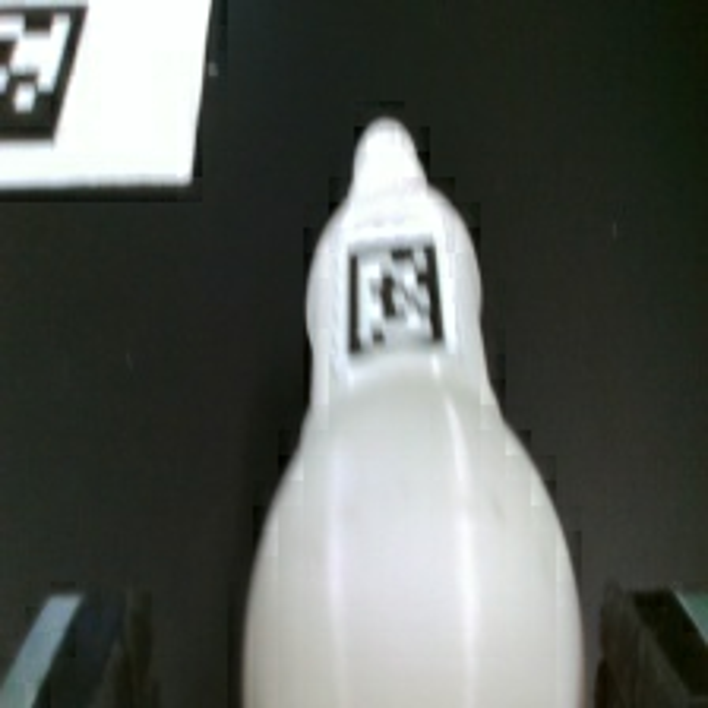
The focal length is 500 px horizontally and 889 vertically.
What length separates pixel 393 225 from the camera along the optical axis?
4.28 inches

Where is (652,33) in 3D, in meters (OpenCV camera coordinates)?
(0.119, -0.072, 0.203)

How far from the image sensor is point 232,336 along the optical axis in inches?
6.06

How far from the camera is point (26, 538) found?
132 mm

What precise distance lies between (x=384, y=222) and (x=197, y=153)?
96 millimetres

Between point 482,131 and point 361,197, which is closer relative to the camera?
point 361,197

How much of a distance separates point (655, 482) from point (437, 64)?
113mm

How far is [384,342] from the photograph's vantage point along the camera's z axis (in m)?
0.096

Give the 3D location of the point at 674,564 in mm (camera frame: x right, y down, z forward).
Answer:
(83, 32, 132)

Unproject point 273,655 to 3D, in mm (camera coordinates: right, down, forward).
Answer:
(-13, 26, 75)

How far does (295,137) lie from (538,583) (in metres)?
0.134

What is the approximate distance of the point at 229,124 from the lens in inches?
7.21

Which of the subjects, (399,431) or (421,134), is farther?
(421,134)

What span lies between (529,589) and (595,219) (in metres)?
0.120

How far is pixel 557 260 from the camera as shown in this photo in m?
0.164

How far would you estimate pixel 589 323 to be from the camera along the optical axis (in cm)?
15.6

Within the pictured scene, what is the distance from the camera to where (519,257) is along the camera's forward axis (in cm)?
16.5

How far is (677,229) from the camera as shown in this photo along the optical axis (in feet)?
0.557

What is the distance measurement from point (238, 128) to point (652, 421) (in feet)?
0.480

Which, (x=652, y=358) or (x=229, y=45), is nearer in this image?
(x=652, y=358)

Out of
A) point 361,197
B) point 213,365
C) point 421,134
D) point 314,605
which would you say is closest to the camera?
point 314,605

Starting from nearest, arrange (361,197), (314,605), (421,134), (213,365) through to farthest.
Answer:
(314,605), (361,197), (213,365), (421,134)

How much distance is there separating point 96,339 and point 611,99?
18.7 cm
